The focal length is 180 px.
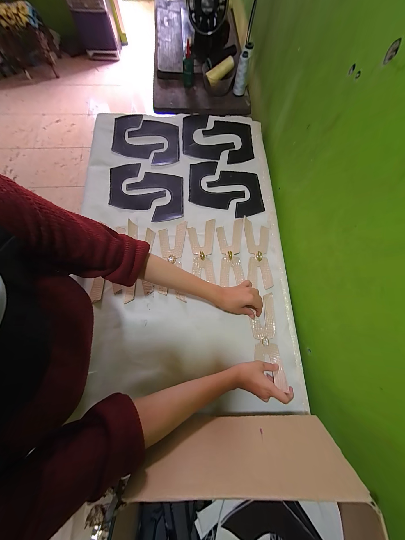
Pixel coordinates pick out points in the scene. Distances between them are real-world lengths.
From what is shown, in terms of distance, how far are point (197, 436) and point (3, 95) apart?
9.612ft

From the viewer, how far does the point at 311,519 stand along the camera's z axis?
0.992 feet

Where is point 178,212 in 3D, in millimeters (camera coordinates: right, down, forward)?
(-75, -182, 555)

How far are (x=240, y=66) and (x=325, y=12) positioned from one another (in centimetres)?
35.2

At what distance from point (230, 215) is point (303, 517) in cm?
66.0

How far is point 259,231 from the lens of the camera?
542mm

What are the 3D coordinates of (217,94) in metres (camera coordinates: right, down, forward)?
(0.060, -0.713, 0.718)

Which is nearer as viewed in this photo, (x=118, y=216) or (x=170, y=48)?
(x=118, y=216)

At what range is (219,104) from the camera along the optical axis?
0.71m

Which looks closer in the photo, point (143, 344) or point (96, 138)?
point (143, 344)

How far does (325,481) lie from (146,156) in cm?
88.0

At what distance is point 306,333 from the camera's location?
19.33 inches

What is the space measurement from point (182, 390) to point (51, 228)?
0.35 m

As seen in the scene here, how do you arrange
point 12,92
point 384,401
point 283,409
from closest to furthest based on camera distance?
point 384,401 → point 283,409 → point 12,92

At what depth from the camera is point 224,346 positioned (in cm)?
44.1

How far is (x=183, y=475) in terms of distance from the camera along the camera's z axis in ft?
0.86

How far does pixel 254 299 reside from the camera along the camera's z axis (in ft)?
1.41

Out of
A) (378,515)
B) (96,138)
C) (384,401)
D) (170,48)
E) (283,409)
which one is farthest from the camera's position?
(170,48)

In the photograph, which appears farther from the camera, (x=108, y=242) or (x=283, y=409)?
(x=283, y=409)

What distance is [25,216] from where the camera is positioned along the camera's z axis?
18.9 centimetres

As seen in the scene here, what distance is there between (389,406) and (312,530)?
0.816 ft

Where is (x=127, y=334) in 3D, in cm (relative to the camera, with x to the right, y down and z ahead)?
(-19.2, 16.6, 45.3)

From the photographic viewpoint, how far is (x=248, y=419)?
0.35 meters
